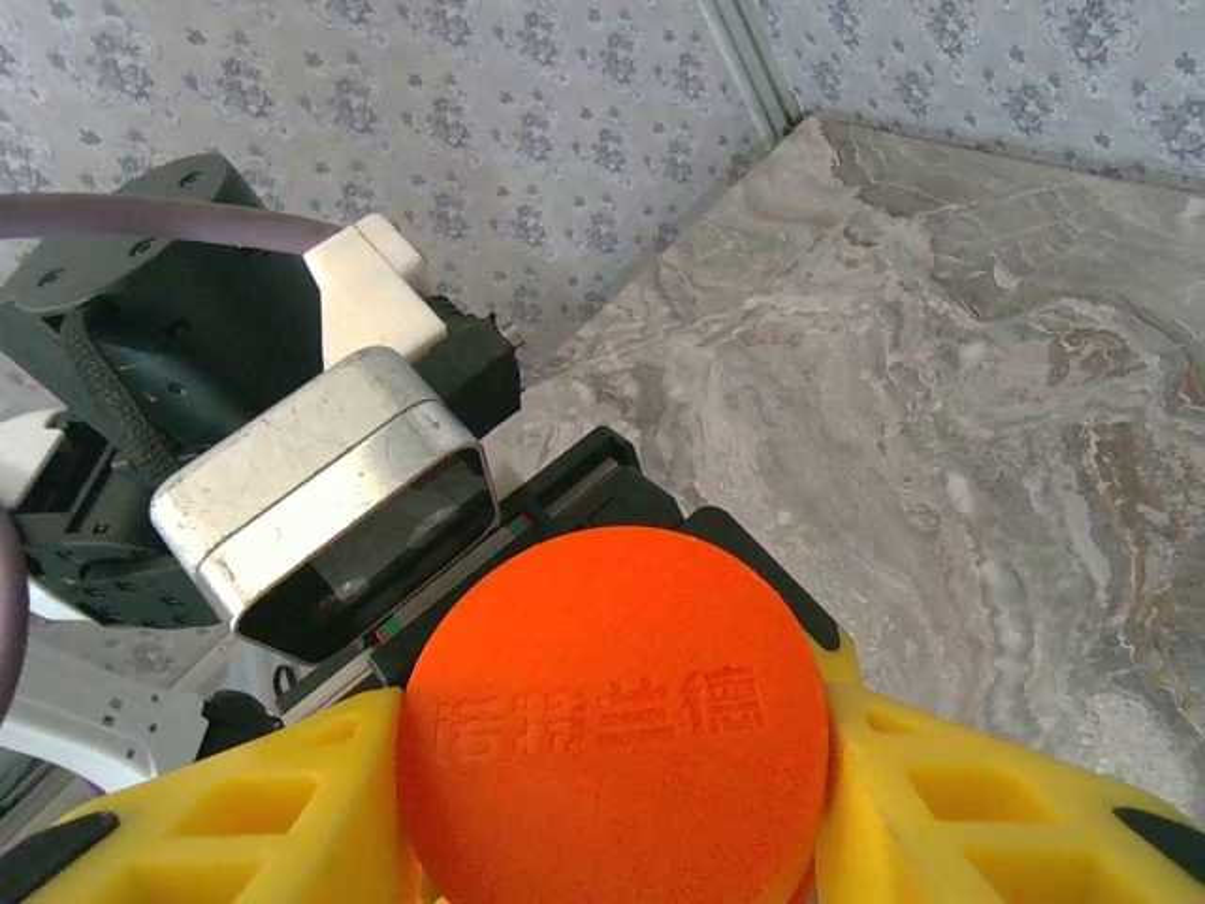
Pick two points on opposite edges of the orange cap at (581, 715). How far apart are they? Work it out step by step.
Physical size ≈ 4.7 cm
Opposite edges: (401, 715), (825, 715)
Size in the image = 825 − 401 = 424 px
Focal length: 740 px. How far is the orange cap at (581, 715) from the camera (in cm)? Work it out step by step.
Distance = focal length × physical size / size in the image = 740 × 4.7 / 424 = 8.2 cm
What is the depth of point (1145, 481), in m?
0.397
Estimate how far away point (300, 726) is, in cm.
8.1
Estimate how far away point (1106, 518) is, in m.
0.398
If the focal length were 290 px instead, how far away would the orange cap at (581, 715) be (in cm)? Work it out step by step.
Distance = focal length × physical size / size in the image = 290 × 4.7 / 424 = 3.2 cm
